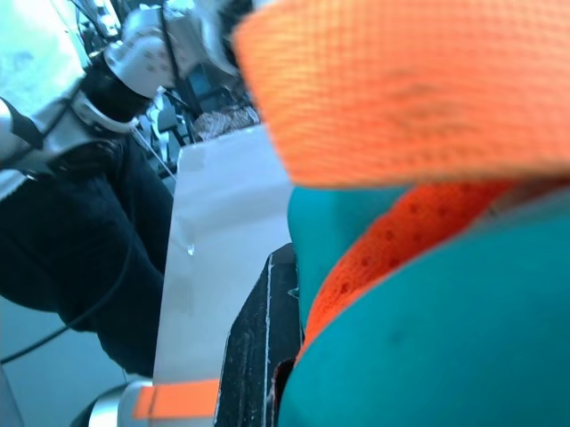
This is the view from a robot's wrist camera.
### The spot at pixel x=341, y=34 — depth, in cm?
4.6 centimetres

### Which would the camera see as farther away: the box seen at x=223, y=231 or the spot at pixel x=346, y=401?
the box seen at x=223, y=231

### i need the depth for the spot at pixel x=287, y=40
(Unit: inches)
2.1 inches

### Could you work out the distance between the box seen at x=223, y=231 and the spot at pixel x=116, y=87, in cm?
18.4 centimetres

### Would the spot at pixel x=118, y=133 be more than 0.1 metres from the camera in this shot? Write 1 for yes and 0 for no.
1

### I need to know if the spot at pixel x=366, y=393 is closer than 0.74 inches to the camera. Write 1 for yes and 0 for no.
0

